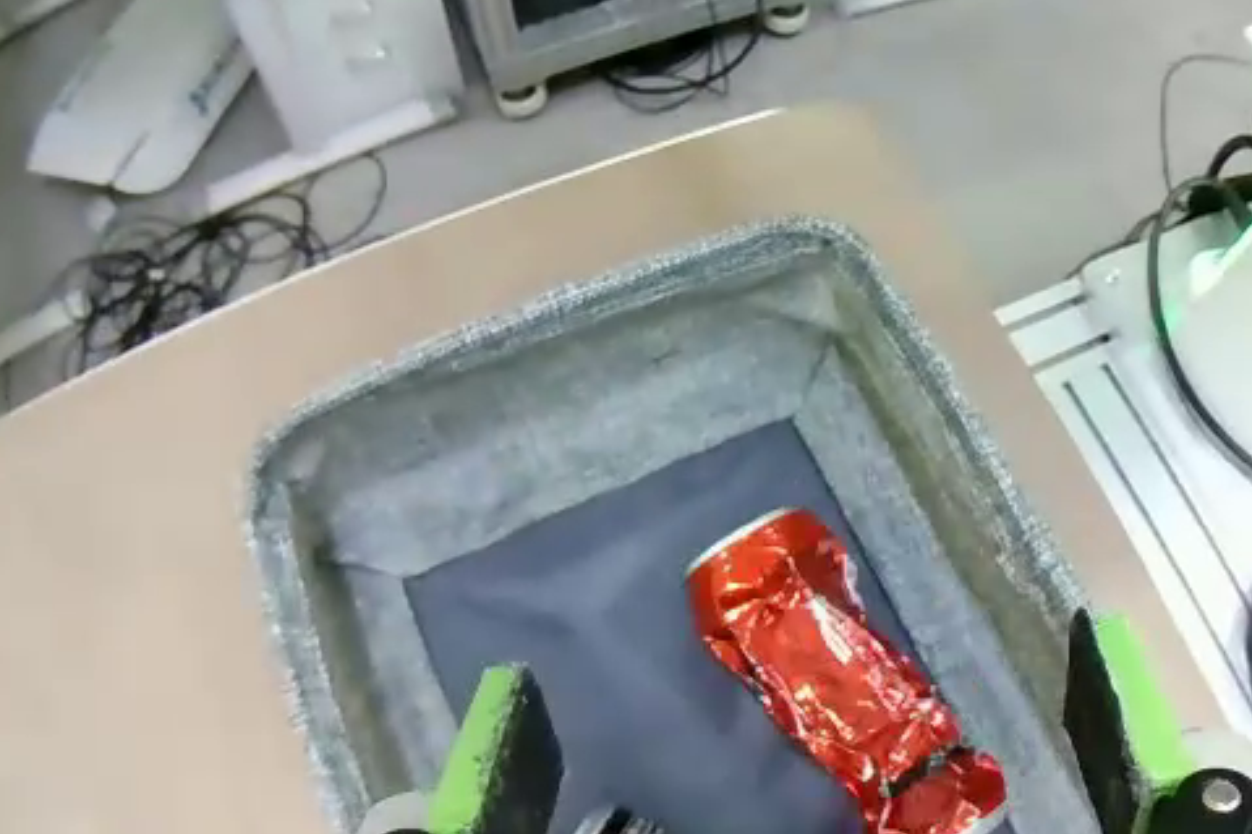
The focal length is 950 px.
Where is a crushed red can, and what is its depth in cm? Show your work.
Pixel: (772, 589)
Edge pixels: (787, 735), (903, 654)
Size in pixels = √((903 − 787)² + (735 − 654)²) = 141 px
True size ≈ 4.5 cm
Depth = focal length × true size ÷ size in pixels = 950 × 4.5 ÷ 141 = 30.3 cm
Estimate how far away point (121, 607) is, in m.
0.319
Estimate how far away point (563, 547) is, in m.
0.340
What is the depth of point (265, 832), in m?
0.291
